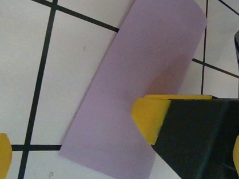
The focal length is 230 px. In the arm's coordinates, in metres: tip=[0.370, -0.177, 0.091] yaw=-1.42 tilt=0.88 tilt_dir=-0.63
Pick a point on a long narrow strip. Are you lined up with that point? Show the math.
Long narrow strip: at (148, 56)
Where the gripper would land if lowered vertically: (44, 122)
Error right in the image ≈ 0.101 m
Error up in the image ≈ 0.055 m
Image right, in the arm's axes = (cos(yaw), sin(yaw)) = (cos(-1.42), sin(-1.42)) = (0.150, -0.989)
Image up, in the arm's axes = (-sin(yaw), cos(yaw)) = (0.989, 0.150)
Move = error right * image right + error up * image up = 0.101 * (0.150, -0.989) + 0.055 * (0.989, 0.150) = (0.070, -0.092) m
Target = tip + move = (0.370, -0.177) + (0.070, -0.092) = (0.440, -0.269) m
Distance to move = sqrt(0.070^2 + (-0.092)^2) = 0.116 m
Lined up (within 0.02 m)? 0.116 >= 0.02, so no
